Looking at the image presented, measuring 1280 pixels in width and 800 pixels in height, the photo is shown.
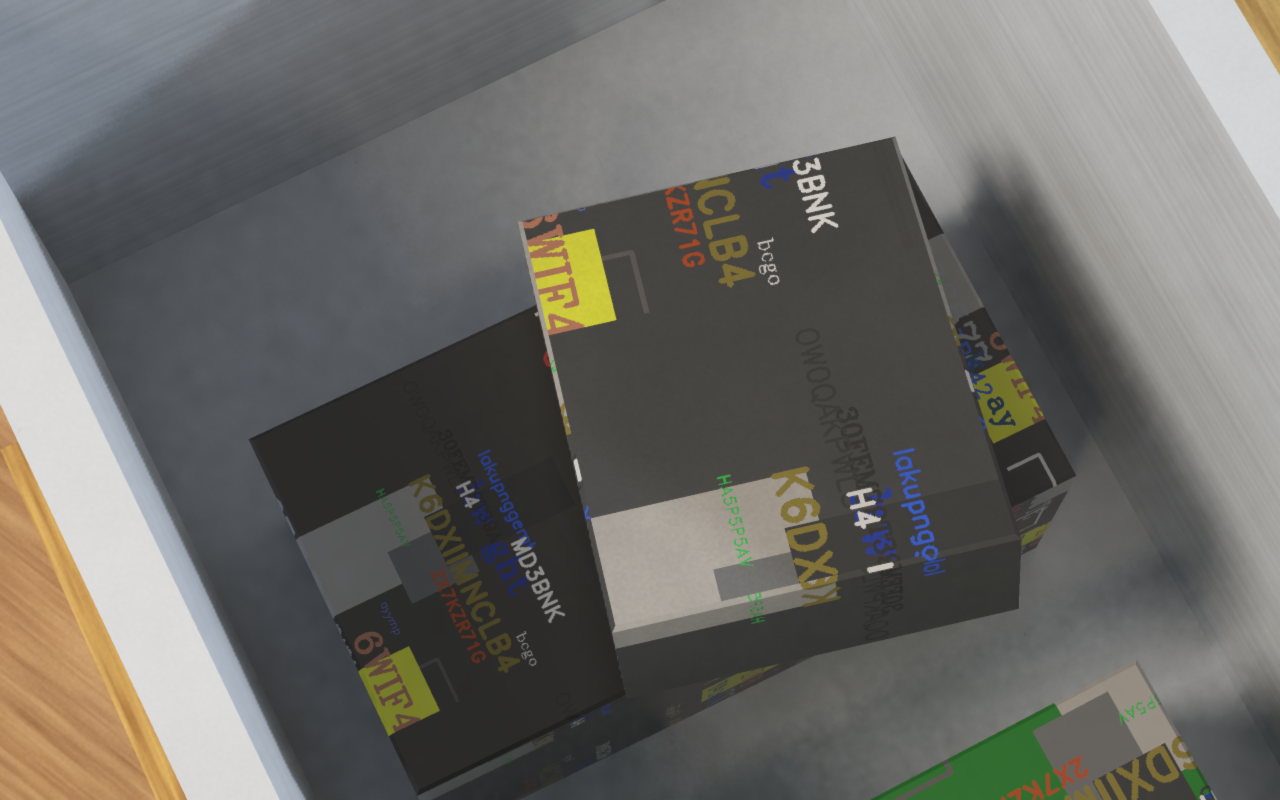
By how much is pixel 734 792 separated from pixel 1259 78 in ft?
0.67

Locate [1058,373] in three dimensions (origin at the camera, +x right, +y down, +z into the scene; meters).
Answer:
(0.087, -0.006, 0.639)

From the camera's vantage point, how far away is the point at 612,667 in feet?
1.84

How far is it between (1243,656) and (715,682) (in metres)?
0.10

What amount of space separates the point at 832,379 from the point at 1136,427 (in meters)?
0.09

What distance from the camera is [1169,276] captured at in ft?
1.77

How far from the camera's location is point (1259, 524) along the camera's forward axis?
1.826 feet

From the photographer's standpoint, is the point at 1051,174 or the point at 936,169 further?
the point at 936,169

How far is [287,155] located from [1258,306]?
22.6 cm

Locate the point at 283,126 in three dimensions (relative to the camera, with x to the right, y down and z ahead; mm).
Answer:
(-73, -56, 625)

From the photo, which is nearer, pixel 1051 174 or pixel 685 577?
pixel 685 577

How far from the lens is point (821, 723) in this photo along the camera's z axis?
0.62 m

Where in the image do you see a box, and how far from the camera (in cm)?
(770, 418), 53.1 cm

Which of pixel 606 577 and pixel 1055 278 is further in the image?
pixel 1055 278

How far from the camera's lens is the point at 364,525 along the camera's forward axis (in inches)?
22.39

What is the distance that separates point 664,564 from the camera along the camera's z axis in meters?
0.52

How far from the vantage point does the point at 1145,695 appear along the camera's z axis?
55.0cm

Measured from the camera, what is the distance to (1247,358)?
0.52m
